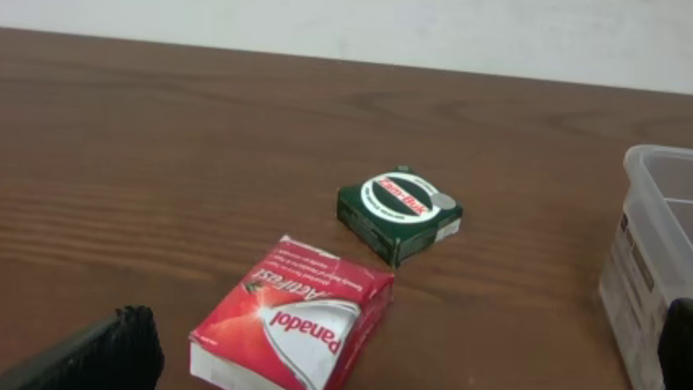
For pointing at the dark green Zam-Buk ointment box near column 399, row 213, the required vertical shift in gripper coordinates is down.
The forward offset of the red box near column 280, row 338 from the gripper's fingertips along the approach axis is 11 centimeters.
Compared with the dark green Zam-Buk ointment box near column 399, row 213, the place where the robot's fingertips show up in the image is lower.
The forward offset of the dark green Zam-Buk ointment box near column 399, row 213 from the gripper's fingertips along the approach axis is 22 centimeters.
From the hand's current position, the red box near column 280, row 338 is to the left.
